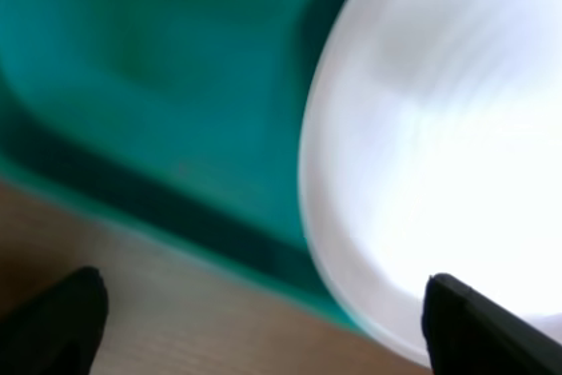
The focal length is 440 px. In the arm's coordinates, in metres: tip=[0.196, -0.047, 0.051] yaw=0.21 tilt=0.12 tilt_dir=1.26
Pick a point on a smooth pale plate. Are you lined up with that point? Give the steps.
Smooth pale plate: at (499, 107)
Where the gripper would land: (252, 175)
Gap right in the image ≈ 0.081 m
Gap up in the image ≈ 0.026 m
Image right, in the arm's axes = (cos(yaw), sin(yaw)) = (cos(0.21), sin(0.21)) = (0.978, 0.208)
Image up, in the arm's axes = (-sin(yaw), cos(yaw)) = (-0.208, 0.978)
Move = gap right · image right + gap up · image up = 0.081 · (0.978, 0.208) + 0.026 · (-0.208, 0.978) = (0.074, 0.042) m
Goal = tip + move = (0.196, -0.047) + (0.074, 0.042) = (0.270, -0.005) m
Distance to move = √(0.074² + 0.042²) = 0.085 m
Lined up (within 0.02 m)? 0.085 ≥ 0.02, so no
